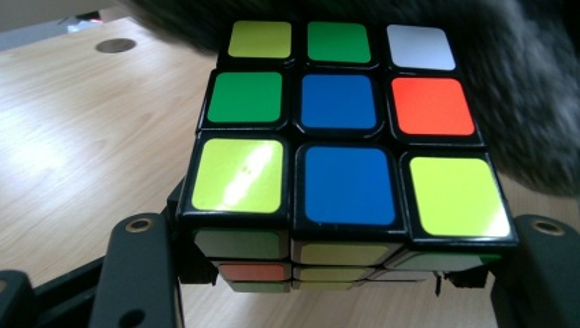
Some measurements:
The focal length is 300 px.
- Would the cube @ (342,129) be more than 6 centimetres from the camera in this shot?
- yes
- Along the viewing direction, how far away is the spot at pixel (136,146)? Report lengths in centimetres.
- 24.4 centimetres
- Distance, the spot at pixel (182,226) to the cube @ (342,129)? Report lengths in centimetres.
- 4.2 centimetres
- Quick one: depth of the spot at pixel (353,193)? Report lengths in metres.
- 0.063 metres
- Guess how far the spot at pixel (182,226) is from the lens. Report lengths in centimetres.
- 6.1 centimetres
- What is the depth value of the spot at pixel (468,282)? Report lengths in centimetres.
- 8.4 centimetres
